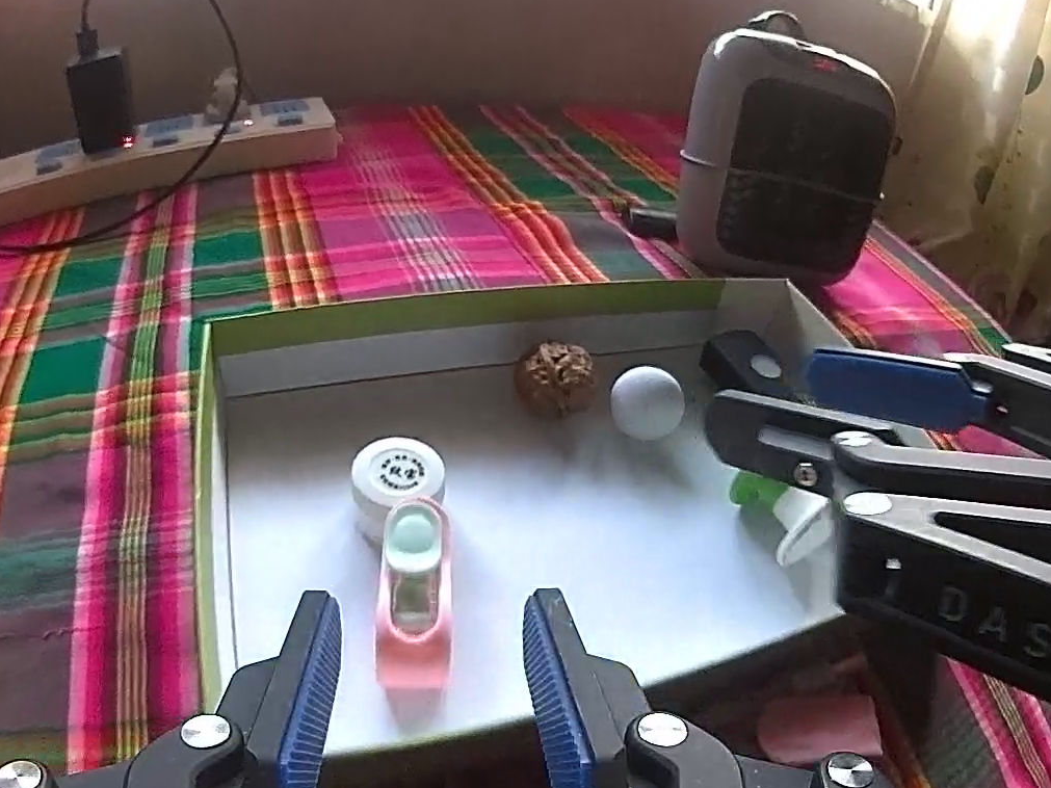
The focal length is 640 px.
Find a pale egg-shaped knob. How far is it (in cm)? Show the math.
Position in the image: (647, 401)
Edges: (647, 365), (647, 441)
Span in pixels = 441 - 365 = 76 px
True span ≈ 2.6 cm
Depth = focal length × true span / span in pixels = 640 × 2.6 / 76 = 21.9 cm
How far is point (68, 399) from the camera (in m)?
0.224
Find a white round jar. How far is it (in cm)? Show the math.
Position in the image: (397, 479)
Edges: (355, 504), (437, 452)
Span in pixels = √((437 - 355)² + (504 - 452)²) = 97 px
True span ≈ 2.8 cm
Depth = focal length × true span / span in pixels = 640 × 2.8 / 97 = 18.5 cm
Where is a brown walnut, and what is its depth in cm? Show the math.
Position in the image: (553, 378)
Edges: (514, 379), (595, 379)
Span in pixels = 595 - 514 = 81 px
True span ≈ 2.8 cm
Depth = focal length × true span / span in pixels = 640 × 2.8 / 81 = 22.1 cm
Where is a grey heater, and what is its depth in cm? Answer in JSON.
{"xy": [785, 155], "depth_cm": 25.6}
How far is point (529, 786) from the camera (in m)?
0.140
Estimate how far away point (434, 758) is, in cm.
11.9
